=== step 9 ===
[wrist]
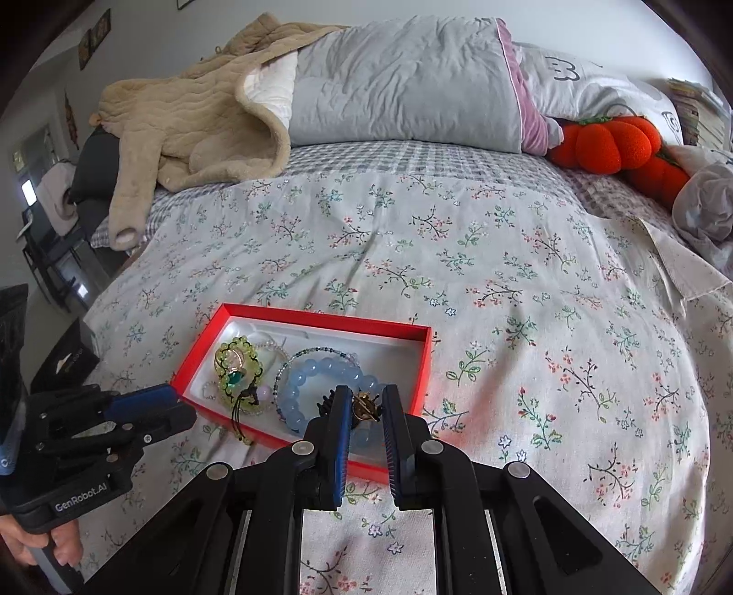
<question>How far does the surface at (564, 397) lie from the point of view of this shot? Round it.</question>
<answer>Around 7 in.</answer>
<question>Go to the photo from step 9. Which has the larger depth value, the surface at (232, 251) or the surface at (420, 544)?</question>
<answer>The surface at (232, 251) is farther.</answer>
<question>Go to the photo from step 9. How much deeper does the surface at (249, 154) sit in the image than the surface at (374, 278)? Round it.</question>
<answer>Roughly 11 in.</answer>
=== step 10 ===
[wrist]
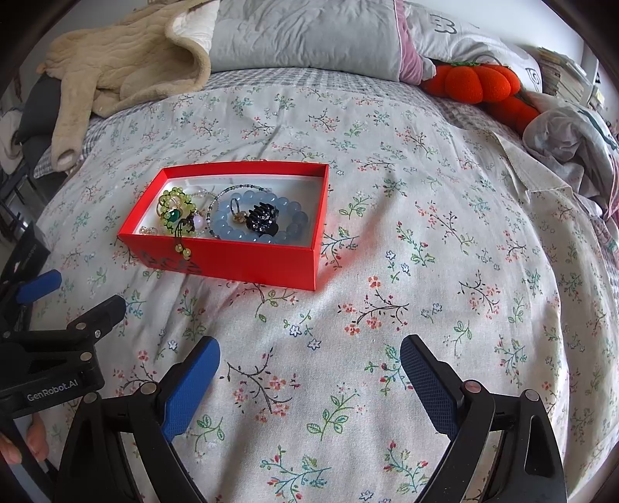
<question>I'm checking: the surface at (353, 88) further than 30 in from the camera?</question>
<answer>no</answer>
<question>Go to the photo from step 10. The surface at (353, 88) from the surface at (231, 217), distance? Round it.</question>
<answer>About 16 in apart.</answer>
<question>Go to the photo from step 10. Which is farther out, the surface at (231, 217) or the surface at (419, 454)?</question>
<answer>The surface at (231, 217), by depth.</answer>
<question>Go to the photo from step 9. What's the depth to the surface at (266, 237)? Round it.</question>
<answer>It's about 16 in away.</answer>
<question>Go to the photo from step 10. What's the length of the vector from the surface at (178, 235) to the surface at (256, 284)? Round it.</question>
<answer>I get 3 in.</answer>
